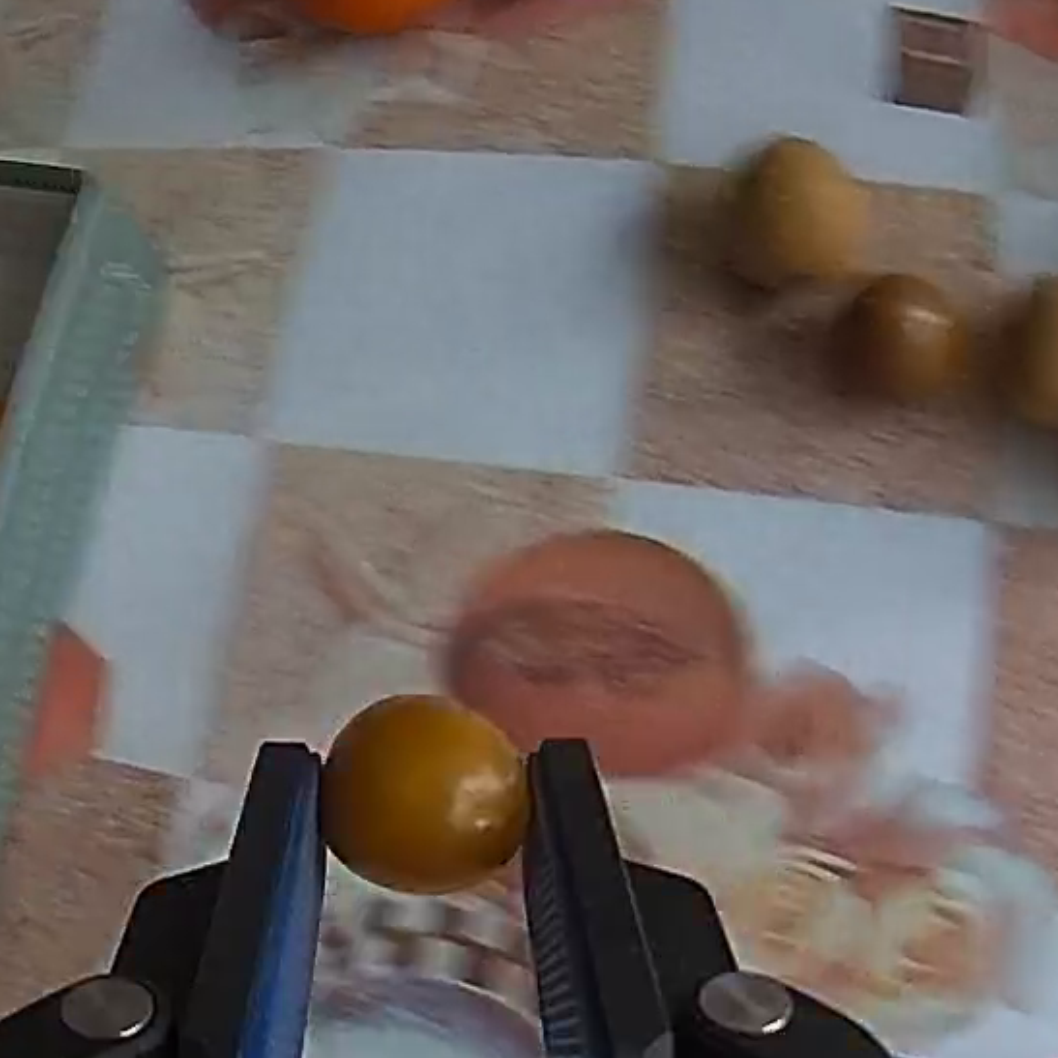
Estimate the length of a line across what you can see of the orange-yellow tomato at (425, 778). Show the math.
Real span ≈ 2.0 cm
Endpoints: (425, 695), (425, 894)
Span in the image = 894 - 695 = 199 px
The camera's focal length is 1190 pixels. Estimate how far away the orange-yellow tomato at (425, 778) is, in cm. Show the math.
Distance = focal length · real span / span in the image = 1190 · 2.0 / 199 = 12.0 cm
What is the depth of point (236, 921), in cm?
8.3
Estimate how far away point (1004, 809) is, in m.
0.169
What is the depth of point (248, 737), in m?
0.203
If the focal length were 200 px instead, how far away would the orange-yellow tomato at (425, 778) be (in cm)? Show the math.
Distance = focal length · real span / span in the image = 200 · 2.0 / 199 = 2.0 cm
